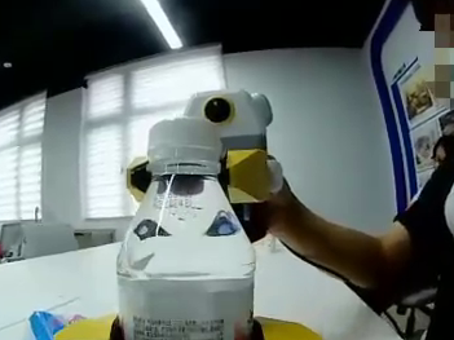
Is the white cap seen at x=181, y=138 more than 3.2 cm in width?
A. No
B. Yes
A.
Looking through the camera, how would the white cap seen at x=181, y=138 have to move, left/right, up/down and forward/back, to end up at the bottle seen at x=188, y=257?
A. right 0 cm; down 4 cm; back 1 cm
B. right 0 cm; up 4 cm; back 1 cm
A.
